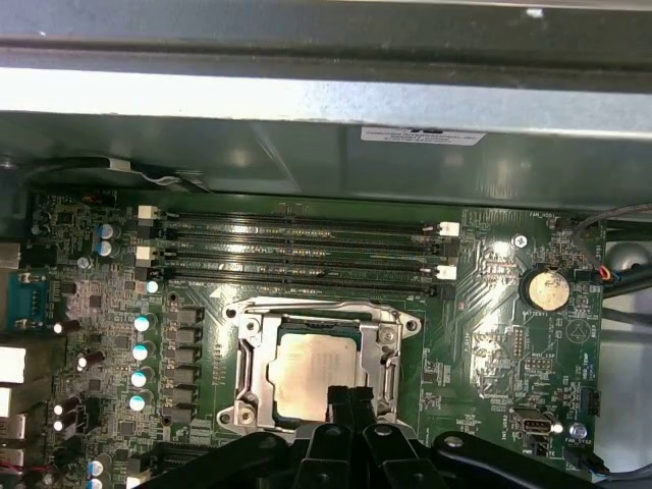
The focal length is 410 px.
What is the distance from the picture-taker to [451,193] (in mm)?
175

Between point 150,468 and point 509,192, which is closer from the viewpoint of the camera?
point 509,192

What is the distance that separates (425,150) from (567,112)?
56 millimetres

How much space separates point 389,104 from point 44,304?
8.98 inches

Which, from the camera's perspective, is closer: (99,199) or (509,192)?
(509,192)

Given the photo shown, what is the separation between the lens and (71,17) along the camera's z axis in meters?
0.063

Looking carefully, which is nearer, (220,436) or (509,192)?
(509,192)

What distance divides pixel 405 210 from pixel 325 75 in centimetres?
15.1

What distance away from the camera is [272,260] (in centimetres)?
21.0

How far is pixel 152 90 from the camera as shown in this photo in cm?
6.3

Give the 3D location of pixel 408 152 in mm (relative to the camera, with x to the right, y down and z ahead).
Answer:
(25, -29, 119)

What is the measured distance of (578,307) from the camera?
0.204 metres

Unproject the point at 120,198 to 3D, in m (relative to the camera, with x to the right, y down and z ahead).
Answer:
(-0.109, -0.027, 0.216)

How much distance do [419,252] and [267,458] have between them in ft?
0.431

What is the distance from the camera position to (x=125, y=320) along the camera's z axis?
21.5 centimetres

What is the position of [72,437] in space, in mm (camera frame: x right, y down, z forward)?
(-135, 101, 215)

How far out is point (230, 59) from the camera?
6.3 cm

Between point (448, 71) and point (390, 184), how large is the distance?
106 mm

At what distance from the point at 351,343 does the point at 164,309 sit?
0.330 feet

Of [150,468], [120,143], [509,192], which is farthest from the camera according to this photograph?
[150,468]

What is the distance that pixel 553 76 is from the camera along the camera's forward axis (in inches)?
2.38

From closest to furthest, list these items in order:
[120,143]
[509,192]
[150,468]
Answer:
[120,143] → [509,192] → [150,468]

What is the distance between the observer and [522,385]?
205mm
